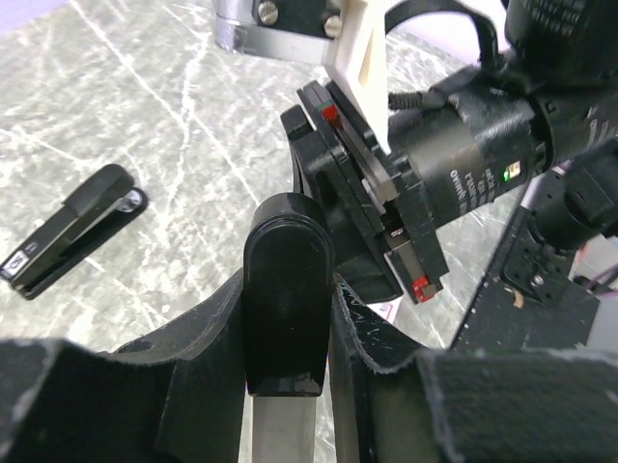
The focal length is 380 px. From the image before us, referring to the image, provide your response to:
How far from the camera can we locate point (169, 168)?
44.8 centimetres

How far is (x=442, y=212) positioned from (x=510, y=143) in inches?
1.46

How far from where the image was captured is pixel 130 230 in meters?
0.405

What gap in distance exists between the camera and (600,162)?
0.361 m

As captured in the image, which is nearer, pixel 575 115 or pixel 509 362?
pixel 509 362

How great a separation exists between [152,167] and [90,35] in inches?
10.23

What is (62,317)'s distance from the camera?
0.354 metres

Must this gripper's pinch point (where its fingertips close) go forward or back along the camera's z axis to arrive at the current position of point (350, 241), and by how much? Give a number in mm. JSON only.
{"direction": "forward", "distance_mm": 33}

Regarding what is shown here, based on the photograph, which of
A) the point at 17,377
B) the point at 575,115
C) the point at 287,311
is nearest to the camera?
the point at 17,377

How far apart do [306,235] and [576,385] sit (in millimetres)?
79

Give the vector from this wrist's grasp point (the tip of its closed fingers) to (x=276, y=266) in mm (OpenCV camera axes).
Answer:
(-3, -8, -40)

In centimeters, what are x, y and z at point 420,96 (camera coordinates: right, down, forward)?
(4.6, -5.6, 15.5)

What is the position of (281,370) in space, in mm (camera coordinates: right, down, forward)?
(-8, 43, 118)

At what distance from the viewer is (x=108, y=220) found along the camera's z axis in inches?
15.82

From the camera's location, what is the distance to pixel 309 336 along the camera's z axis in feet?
0.374

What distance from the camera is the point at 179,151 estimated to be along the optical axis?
461 mm

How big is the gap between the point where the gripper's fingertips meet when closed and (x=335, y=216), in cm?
3.3

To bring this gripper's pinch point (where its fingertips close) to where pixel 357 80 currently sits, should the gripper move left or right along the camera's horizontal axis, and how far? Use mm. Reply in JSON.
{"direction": "right", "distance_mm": 22}

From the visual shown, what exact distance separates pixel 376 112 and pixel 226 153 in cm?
36.6

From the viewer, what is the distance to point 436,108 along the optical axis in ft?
0.509

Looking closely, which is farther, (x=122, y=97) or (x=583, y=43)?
(x=122, y=97)

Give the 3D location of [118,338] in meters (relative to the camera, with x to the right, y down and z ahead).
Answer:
(-0.178, 0.098, 0.352)

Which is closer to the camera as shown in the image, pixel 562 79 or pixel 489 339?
pixel 562 79

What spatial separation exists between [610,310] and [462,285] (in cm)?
17.8

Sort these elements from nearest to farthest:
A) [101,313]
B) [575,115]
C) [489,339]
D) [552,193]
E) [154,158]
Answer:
1. [575,115]
2. [101,313]
3. [489,339]
4. [154,158]
5. [552,193]

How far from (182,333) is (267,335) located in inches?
1.25

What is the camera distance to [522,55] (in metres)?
0.135
